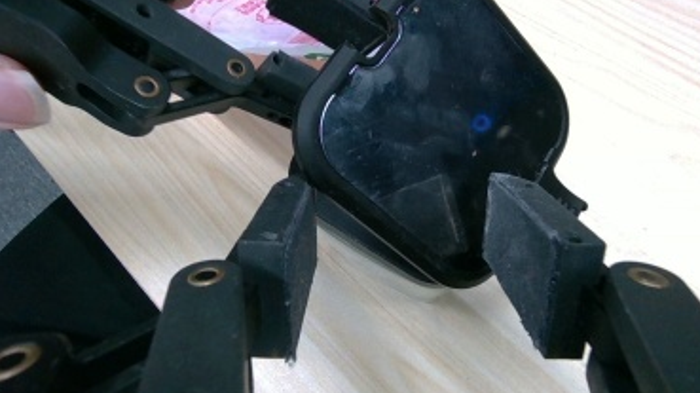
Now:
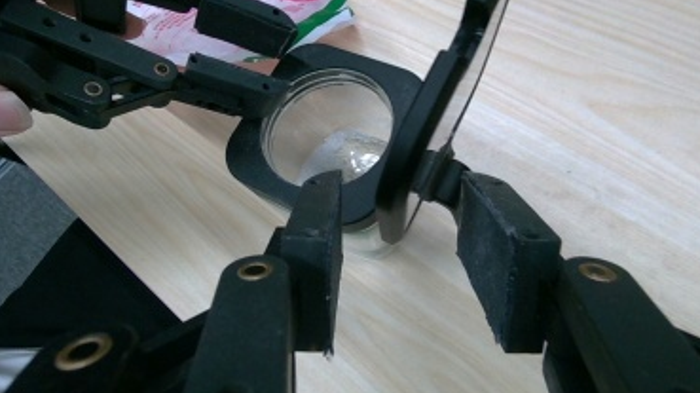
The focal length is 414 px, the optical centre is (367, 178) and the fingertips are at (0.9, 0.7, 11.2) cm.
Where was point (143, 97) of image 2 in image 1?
[205, 103]
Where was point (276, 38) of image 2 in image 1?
[363, 36]
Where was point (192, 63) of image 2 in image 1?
[274, 65]
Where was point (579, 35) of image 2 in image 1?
[663, 77]
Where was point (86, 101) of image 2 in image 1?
[135, 103]
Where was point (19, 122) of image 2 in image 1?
[32, 115]
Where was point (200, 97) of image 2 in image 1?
[272, 109]
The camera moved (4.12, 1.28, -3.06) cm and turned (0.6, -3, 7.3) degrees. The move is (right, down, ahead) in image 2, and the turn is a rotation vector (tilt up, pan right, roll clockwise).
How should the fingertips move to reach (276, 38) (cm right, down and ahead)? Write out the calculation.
In image 1: (363, 36)
Lens distortion: small
With the camera's turn undone = (363, 36) rotated by (-0.6, 3, -7.3) degrees = (367, 41)
Disparity in x = 367 - 276 = 91 px
Pixels from centre = 367 - 367 = 0 px
Depth = (focal length × move right - pixels from centre × move ahead) / disparity = (414 × 4.12 - 0 × (-3.06)) / 91 = (1705.68 - 0) / 91 = 1705.68 / 91 = 18.7 cm
Right of the camera = (x - centre x) × depth / focal length = (276 - 367) × 18.7 / 414 = -4.1 cm
Down from the camera = (y - centre y) × depth / focal length = (38 - 178) × 18.7 / 414 = -6.3 cm
Offset = (right, down, depth) - fingertips = (-4.1, -6.3, 18.7) - (0.9, 0.7, 11.2) = (-5.0, -7.0, 7.5) cm
Between the fingers? no
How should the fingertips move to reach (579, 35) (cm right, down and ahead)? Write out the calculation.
In image 1: (663, 77)
Lens distortion: small
With the camera's turn undone = (663, 77) rotated by (-0.6, 3, -7.3) degrees = (680, 38)
Disparity in x = 680 - 579 = 101 px
Pixels from centre = 680 - 367 = 313 px
Depth = (focal length × move right - pixels from centre × move ahead) / disparity = (414 × 4.12 - 313 × (-3.06)) / 101 = (1705.68 - (-957.78)) / 101 = 2663.46 / 101 = 26.4 cm
Right of the camera ≈ 13.7 cm
Down from the camera ≈ -9.2 cm
Offset = (right, down, depth) - fingertips = (13.7, -9.2, 26.4) - (0.9, 0.7, 11.2) = (12.8, -9.9, 15.2) cm
Between the fingers? no
